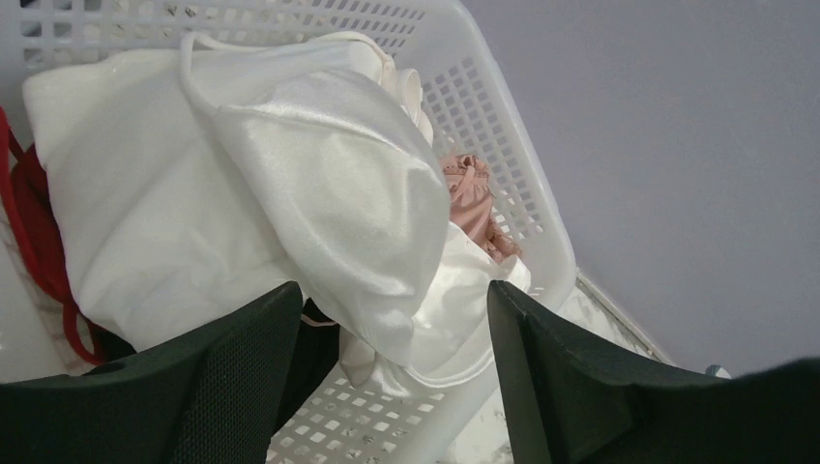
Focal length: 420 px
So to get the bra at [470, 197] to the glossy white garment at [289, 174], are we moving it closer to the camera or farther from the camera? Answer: Closer
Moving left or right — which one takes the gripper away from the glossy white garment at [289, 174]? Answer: Right
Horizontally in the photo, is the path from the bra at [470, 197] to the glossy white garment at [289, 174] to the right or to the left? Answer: Left
